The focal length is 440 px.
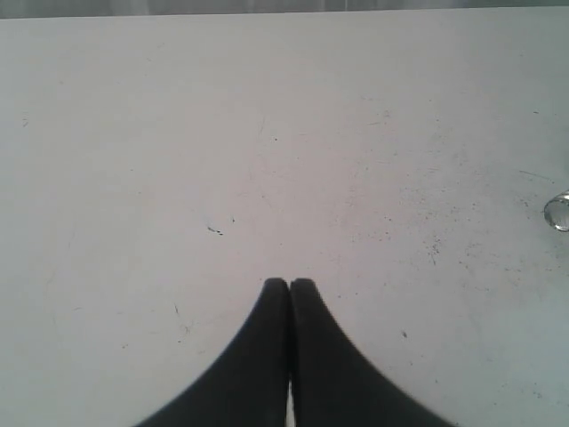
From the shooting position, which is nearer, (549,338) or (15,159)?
(549,338)

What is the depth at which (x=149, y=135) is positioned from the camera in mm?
397

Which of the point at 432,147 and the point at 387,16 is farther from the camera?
the point at 387,16

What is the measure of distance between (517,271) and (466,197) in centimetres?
7.0

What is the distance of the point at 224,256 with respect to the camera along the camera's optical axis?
0.936ft

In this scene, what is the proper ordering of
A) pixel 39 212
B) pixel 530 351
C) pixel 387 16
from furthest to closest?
pixel 387 16, pixel 39 212, pixel 530 351

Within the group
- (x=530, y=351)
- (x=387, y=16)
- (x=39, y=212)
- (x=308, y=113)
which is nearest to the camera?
(x=530, y=351)

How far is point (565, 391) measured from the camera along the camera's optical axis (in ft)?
0.709

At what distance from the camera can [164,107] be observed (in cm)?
43.7

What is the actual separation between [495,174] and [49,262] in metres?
0.330

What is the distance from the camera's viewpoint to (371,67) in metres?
0.510

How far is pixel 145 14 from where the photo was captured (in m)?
0.677

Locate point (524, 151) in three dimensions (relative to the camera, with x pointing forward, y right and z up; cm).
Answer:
(37.3, 20.4, 3.6)

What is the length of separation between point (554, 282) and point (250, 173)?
0.722 feet

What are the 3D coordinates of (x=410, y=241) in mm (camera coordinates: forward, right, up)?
(292, 85, -32)

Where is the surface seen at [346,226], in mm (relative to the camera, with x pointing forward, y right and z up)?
(304, 44, -23)

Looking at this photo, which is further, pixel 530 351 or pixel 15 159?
pixel 15 159

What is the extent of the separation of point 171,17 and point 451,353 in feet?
1.960

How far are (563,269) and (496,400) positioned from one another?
0.353ft

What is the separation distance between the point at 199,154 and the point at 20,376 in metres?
0.204

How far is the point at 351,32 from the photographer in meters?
0.597

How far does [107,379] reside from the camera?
0.749 ft

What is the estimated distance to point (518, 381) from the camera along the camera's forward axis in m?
0.220
